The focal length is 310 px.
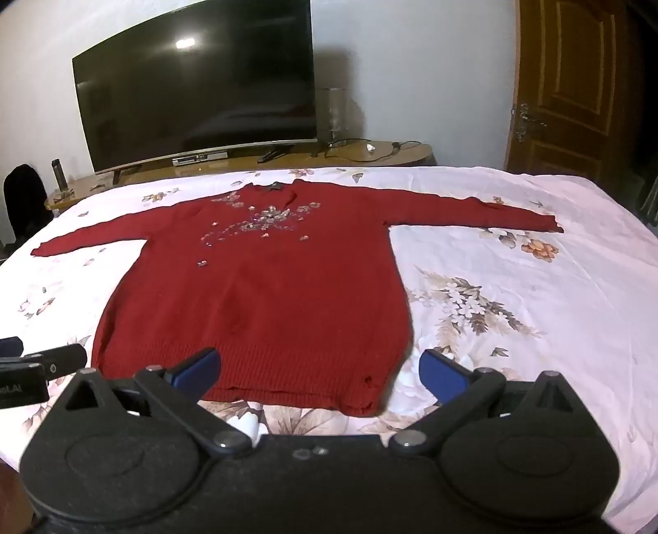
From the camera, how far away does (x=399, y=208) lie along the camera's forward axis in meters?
0.561

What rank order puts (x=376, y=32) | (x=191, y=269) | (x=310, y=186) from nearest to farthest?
1. (x=191, y=269)
2. (x=310, y=186)
3. (x=376, y=32)

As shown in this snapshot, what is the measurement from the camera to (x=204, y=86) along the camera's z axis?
974mm

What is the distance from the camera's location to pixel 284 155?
3.784 feet

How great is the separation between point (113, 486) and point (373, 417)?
0.791 feet

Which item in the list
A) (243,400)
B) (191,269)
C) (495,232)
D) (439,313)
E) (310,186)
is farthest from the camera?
(310,186)

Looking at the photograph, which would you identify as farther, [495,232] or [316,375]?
[495,232]

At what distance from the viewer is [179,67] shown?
913 millimetres

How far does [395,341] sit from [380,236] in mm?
221

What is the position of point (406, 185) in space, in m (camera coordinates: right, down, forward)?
(0.192, -0.220, 0.666)

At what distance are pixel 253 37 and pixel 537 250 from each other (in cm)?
114.0

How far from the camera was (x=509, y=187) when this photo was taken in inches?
26.01

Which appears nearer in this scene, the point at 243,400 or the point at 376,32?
the point at 243,400

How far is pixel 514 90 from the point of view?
1.001m

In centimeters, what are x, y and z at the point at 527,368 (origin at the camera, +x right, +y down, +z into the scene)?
(22.2, 9.6, 26.9)

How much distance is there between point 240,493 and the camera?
0.042m

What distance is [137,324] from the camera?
1.106 feet

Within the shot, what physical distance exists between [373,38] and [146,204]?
1.160 m

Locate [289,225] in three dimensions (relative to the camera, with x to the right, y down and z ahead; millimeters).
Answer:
(-58, -95, 520)

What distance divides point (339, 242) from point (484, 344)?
0.848ft

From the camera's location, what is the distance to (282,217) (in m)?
0.545

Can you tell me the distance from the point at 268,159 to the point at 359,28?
2.460ft
